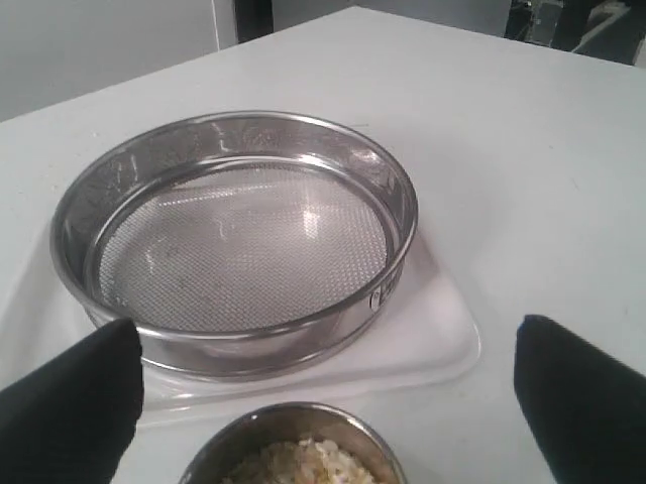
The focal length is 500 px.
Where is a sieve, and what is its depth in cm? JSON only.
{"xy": [247, 234], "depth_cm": 34.7}
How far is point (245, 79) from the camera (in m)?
0.57
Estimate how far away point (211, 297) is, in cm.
30.1
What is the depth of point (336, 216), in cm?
35.5
